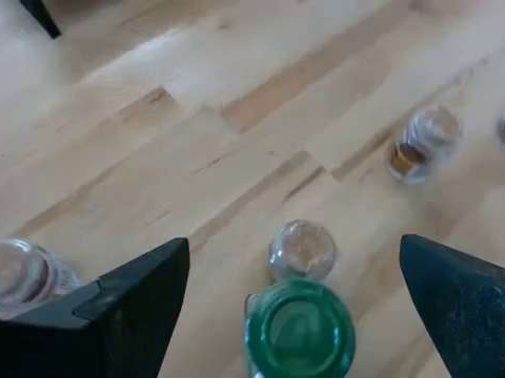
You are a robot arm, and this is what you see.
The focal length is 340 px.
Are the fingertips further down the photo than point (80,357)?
No
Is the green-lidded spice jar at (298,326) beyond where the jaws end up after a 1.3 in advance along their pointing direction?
No
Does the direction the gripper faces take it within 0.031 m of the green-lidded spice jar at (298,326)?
No
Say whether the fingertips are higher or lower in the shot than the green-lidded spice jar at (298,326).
Higher
